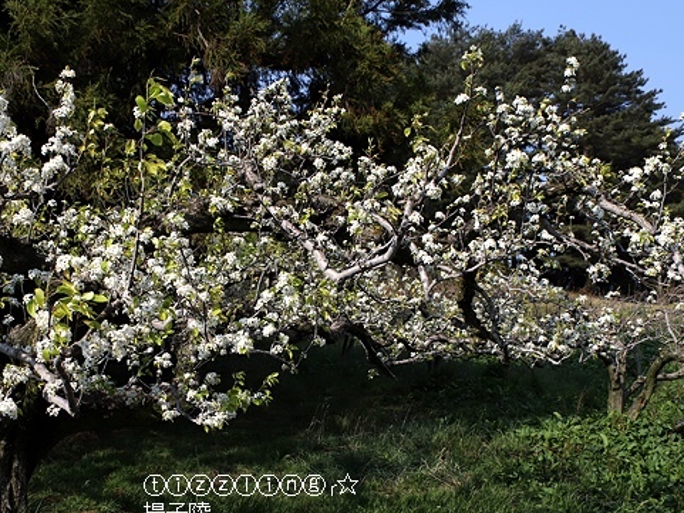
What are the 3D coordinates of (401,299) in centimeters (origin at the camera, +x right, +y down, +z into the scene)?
(74, 53, 889)

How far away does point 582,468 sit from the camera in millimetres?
8772

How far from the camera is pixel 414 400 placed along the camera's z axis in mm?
12112

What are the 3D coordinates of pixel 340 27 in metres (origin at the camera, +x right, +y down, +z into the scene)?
(-0.03, -3.58, 11.23)

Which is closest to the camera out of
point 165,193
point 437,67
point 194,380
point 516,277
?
point 194,380

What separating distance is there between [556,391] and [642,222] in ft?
20.7

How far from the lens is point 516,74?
1873 inches

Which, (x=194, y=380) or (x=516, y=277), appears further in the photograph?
(x=516, y=277)

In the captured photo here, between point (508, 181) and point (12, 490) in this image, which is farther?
point (508, 181)

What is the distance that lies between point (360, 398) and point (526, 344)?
4.94 meters

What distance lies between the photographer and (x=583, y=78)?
152 feet

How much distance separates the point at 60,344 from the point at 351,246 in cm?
404

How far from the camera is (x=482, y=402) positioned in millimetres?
11872

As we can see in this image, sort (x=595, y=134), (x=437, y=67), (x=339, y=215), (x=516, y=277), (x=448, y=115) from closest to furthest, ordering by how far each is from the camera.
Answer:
(x=339, y=215) < (x=516, y=277) < (x=448, y=115) < (x=595, y=134) < (x=437, y=67)

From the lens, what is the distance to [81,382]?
4.63 m

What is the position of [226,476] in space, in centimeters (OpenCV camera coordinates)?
(-131, 251, 805)

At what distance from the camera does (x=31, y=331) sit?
20.0 feet

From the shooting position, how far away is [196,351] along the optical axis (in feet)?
17.4

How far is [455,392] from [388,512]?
536 cm

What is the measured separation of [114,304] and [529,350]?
448 centimetres

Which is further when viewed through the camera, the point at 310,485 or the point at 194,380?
the point at 310,485

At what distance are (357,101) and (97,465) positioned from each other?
22.4 ft

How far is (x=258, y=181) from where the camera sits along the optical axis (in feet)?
25.0
